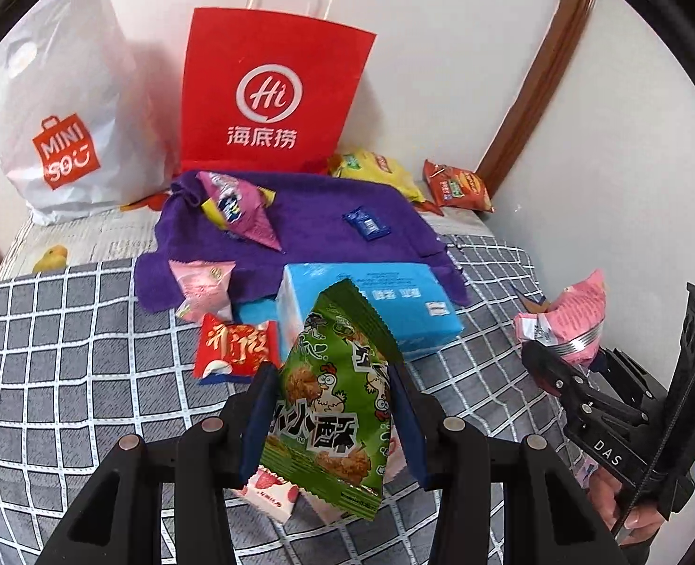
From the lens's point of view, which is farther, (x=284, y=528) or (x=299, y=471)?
(x=284, y=528)

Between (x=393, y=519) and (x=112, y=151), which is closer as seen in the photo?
(x=393, y=519)

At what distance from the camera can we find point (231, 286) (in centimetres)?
23.9

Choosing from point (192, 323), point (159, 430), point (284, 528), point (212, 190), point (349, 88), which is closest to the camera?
point (284, 528)

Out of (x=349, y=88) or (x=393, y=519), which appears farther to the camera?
(x=349, y=88)

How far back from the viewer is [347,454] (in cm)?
8.8

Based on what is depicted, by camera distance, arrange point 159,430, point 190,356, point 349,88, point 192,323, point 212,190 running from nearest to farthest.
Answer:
point 159,430, point 190,356, point 192,323, point 212,190, point 349,88

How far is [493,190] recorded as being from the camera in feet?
2.240

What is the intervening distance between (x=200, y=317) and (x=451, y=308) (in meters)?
0.231

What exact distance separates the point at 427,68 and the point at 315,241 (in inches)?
16.34

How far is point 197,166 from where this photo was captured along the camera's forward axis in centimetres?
34.4

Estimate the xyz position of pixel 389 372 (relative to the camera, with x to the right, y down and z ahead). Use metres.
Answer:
(0.016, 0.033, 0.104)

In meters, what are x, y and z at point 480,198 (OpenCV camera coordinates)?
(0.318, -0.201, 0.618)

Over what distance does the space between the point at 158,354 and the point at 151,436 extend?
73 millimetres

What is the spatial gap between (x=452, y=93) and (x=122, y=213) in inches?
24.81

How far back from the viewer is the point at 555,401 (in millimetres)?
293

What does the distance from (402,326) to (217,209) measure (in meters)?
0.212

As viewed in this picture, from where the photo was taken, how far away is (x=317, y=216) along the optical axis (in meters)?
0.396

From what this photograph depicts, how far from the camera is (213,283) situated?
0.679 feet

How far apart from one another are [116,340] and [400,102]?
580 millimetres

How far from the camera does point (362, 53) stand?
0.938 ft

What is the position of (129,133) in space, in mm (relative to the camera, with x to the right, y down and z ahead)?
(-258, -186, 240)

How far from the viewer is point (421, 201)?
0.530 metres
